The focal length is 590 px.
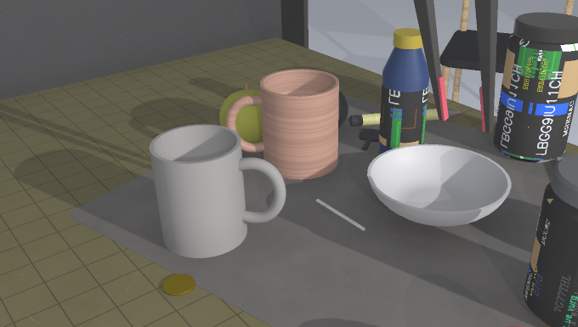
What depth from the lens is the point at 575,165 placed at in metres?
0.378

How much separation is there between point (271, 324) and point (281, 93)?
0.285m

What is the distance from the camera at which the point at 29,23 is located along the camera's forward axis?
79.7cm

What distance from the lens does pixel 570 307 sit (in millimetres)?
382

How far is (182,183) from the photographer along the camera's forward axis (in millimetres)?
454

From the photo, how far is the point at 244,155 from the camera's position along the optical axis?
647 millimetres

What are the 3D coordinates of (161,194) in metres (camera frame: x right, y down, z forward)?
(-0.100, 0.025, 0.472)

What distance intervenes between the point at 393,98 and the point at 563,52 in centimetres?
16.5

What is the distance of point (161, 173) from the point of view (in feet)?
1.506

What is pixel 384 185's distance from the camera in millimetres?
556

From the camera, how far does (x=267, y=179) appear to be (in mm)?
599

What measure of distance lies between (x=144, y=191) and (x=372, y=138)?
25.9cm

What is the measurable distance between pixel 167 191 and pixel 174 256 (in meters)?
0.061

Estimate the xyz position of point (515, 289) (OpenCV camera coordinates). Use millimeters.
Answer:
(172, 95, 440)

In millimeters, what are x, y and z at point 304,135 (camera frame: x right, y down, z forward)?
(15, -27, 574)

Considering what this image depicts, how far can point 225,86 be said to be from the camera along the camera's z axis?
83.9 centimetres
